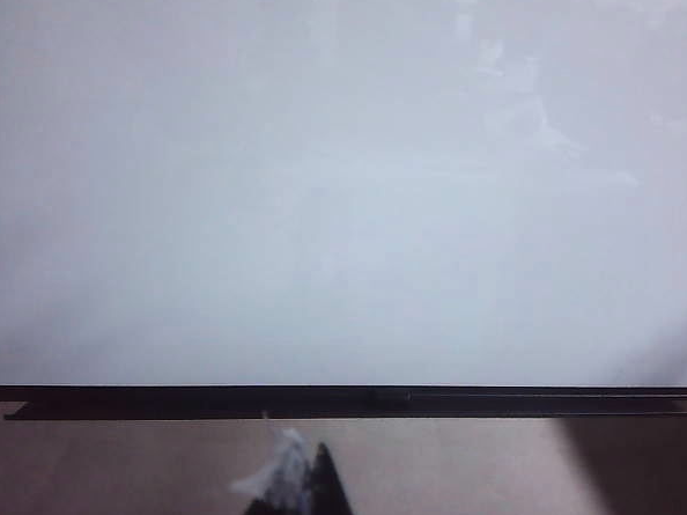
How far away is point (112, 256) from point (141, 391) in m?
0.117

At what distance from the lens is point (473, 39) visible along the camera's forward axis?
13.63 inches

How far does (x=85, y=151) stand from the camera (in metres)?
0.356

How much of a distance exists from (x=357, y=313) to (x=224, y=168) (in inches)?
6.08

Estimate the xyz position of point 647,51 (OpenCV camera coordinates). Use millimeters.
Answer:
(211, -143, 360)

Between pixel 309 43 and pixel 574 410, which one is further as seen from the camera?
pixel 574 410

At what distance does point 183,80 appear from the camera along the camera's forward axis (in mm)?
343

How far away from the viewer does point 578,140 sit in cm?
38.4

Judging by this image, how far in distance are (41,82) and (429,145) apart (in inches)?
10.10

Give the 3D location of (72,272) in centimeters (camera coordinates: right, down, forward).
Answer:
(-19.7, 1.1, 39.0)

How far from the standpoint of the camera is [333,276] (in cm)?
41.1

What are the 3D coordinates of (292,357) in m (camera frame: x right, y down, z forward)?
(-0.043, 0.082, 0.437)

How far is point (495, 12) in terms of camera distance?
1.114ft

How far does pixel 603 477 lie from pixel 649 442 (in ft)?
0.221

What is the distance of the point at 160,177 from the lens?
1.206ft

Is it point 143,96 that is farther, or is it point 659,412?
point 659,412

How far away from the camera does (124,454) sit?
0.379 m

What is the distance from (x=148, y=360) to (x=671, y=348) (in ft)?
1.500

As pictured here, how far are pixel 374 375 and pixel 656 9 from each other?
13.46 inches

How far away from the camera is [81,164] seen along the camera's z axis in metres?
0.360
